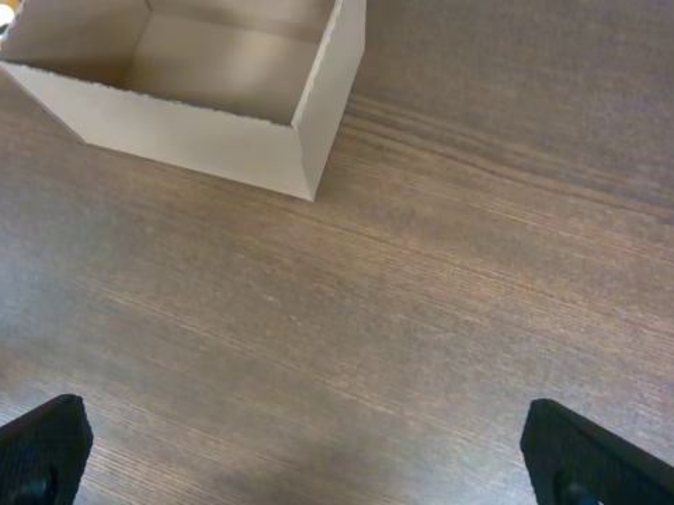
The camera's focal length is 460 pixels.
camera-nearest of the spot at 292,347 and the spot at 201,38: spot at 292,347
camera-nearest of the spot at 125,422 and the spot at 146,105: spot at 146,105
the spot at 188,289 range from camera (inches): 12.6
